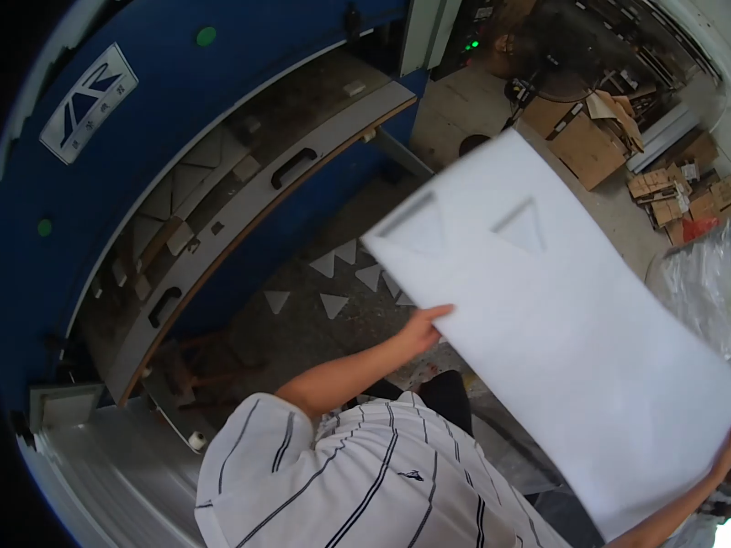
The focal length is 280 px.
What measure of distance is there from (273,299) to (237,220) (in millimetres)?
966

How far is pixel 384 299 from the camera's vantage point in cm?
154.5

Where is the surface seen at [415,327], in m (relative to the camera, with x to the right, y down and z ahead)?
(0.098, 0.106, 0.541)

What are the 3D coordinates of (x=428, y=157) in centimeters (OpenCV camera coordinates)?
(39.1, -76.4, 168.6)

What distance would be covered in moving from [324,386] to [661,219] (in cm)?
318.9

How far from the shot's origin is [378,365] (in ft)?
1.659

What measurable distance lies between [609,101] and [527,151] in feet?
6.168

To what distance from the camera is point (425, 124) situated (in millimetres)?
1769

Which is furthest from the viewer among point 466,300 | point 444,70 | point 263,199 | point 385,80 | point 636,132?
point 636,132

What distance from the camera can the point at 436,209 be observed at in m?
0.595

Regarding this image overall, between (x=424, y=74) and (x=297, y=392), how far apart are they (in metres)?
1.116

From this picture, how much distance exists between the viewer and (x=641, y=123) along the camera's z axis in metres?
1.222

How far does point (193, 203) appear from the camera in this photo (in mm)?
642

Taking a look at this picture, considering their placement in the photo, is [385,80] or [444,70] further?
[444,70]

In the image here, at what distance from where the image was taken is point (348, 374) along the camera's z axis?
0.478 meters

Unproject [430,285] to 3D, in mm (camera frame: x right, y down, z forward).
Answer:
(131, 23, 561)

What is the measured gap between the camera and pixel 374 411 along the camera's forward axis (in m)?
0.451

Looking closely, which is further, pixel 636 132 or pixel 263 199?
pixel 636 132

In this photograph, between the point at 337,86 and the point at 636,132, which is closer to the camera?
the point at 337,86

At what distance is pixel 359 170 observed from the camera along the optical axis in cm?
162.2

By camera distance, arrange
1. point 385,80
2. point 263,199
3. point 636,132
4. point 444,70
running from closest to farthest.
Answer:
point 263,199 → point 385,80 → point 444,70 → point 636,132

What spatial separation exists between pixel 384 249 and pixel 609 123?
2.083 meters

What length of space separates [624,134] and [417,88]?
5.473 feet
